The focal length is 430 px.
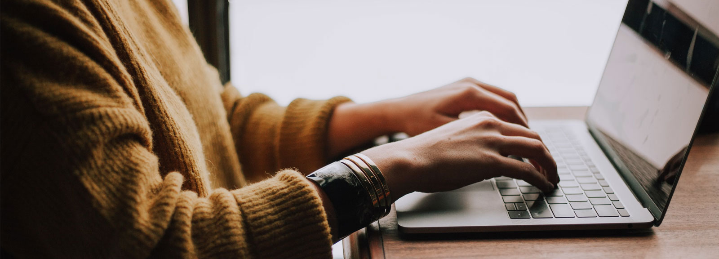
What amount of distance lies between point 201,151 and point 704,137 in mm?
840

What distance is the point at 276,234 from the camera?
443 mm

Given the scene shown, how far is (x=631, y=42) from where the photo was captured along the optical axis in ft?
2.20

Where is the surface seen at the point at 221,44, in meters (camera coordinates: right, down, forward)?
(-0.38, -0.23, 1.19)

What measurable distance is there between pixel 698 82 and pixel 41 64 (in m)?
0.67

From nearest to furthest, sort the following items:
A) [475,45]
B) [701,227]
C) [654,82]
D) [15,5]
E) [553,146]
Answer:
1. [15,5]
2. [701,227]
3. [654,82]
4. [553,146]
5. [475,45]

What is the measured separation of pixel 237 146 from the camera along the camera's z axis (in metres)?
0.80

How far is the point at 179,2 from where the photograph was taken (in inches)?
42.9

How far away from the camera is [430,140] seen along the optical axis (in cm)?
56

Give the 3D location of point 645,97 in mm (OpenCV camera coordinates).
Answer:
(401, -44, 604)

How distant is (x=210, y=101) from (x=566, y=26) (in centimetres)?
99

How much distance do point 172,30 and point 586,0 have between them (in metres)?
1.05

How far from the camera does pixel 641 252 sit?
454mm

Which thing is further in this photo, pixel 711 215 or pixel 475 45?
pixel 475 45

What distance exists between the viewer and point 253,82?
1.33m

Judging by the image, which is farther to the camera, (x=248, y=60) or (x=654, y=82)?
(x=248, y=60)

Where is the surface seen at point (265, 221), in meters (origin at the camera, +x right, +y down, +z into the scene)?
(-0.10, 0.09, 0.44)

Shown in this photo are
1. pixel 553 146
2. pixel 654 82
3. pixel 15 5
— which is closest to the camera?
pixel 15 5

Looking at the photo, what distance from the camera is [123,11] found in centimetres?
57

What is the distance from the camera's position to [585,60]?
48.4 inches

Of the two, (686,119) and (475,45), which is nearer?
(686,119)

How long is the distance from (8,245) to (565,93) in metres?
1.27
